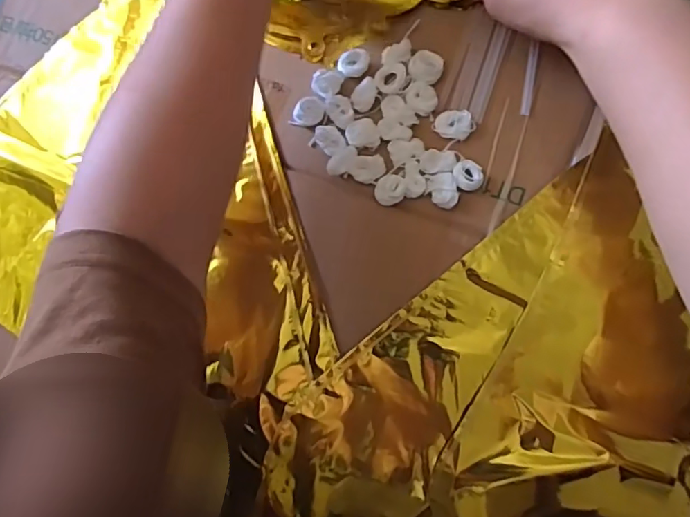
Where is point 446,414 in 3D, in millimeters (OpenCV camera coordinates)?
(69, 106, 371)

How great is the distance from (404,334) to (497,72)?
0.635 ft

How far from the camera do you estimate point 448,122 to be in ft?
1.231

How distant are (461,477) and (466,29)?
1.013ft

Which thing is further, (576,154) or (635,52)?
(576,154)

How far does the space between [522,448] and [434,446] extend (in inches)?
2.19

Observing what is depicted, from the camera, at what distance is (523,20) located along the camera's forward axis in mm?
326

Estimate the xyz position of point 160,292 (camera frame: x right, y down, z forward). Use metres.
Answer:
(-0.087, 0.016, 0.248)

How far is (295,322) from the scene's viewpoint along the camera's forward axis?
381 mm

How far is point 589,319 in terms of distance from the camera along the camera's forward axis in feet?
1.194

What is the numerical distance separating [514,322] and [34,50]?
42.5 cm

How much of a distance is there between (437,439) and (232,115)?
25.0 cm

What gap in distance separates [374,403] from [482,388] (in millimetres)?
73

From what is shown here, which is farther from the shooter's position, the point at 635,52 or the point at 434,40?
the point at 434,40

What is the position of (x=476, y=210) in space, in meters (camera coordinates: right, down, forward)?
(0.089, -0.033, 0.376)

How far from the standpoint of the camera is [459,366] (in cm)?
37.3

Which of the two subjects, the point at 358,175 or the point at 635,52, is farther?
the point at 358,175

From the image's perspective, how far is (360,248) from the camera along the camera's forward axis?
1.252 ft

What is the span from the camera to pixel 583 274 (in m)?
0.364

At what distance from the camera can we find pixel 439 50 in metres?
0.385

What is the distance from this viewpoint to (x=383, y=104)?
1.252 ft
